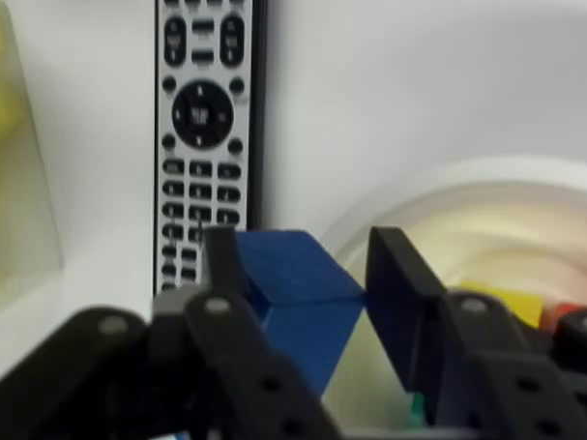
[INFO] blue block pixel: (308, 330)
[INFO] remote position in the image: (206, 76)
[INFO] can (x, y): Not found.
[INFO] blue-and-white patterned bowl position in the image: Blue-and-white patterned bowl not visible.
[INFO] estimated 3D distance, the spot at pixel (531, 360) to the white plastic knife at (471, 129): No white plastic knife visible.
